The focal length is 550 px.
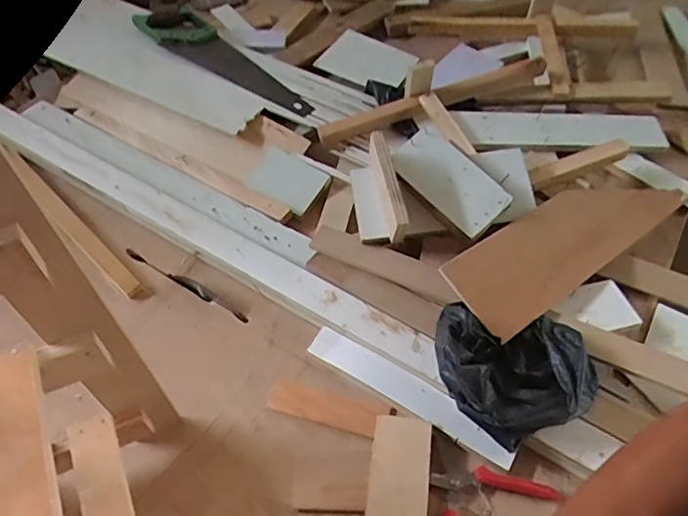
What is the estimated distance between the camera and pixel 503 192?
81.8cm

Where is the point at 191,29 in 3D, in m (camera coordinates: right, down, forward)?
(-0.316, -0.472, 1.131)

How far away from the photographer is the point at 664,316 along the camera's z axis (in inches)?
32.02

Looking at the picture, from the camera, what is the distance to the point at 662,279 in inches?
33.00

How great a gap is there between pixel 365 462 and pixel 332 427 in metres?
0.066

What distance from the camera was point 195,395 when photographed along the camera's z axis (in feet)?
2.430

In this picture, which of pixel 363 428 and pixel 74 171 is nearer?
pixel 363 428

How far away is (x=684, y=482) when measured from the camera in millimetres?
335

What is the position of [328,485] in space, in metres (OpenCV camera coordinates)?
(-0.018, 0.274, 0.659)

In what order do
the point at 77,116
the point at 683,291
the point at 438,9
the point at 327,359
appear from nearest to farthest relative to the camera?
the point at 327,359 → the point at 683,291 → the point at 77,116 → the point at 438,9

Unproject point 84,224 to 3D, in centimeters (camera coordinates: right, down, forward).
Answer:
(-43.7, -5.7, 92.0)

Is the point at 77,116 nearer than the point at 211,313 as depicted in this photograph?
No

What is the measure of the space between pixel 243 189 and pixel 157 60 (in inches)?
14.56

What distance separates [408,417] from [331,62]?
777 mm

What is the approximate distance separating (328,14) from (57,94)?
65.6cm

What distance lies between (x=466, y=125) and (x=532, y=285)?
1.059 ft

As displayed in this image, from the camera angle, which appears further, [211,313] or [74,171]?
[74,171]

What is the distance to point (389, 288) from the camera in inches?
31.85

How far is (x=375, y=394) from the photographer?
72.6cm

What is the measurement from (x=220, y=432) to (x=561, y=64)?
36.53 inches

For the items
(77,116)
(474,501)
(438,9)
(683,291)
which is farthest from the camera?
(438,9)

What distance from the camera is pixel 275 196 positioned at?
0.932 m

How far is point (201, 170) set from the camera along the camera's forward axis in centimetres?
96.6
